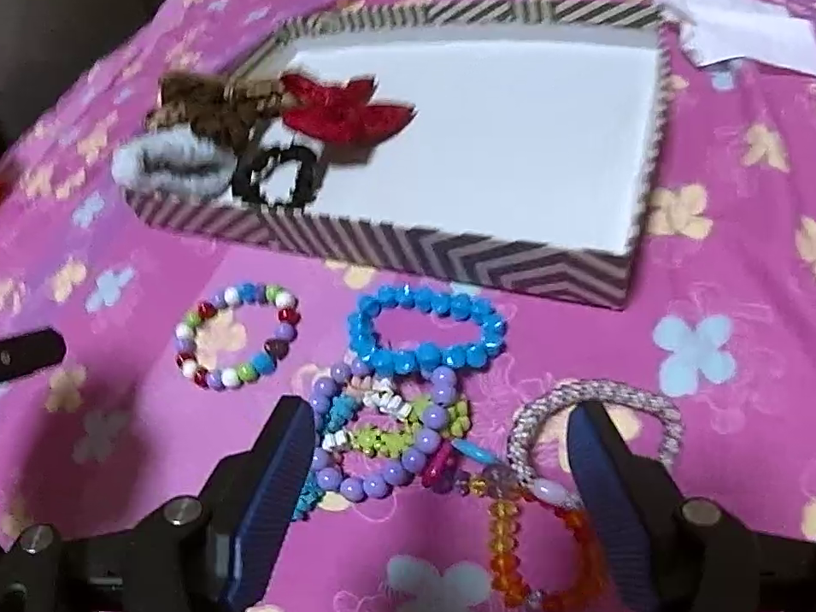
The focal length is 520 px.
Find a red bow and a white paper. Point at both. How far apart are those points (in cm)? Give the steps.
Red bow: pixel (332, 114), depth ~ 31.3 cm
White paper: pixel (722, 21), depth ~ 30.6 cm
Difference across the image ~ 28.5 cm
Depth difference = 31.3 - 30.6 = 0.7 cm
Distance = sqrt(difference across the image**2 + depth difference**2) = sqrt(28.5**2 + 0.7**2) = 28.5 cm
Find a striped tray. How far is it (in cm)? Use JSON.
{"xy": [584, 276], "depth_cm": 19.8}
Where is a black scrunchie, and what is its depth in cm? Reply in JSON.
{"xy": [247, 184], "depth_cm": 31.4}
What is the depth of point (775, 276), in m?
0.193
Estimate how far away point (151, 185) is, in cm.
28.9
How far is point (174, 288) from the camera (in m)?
0.292
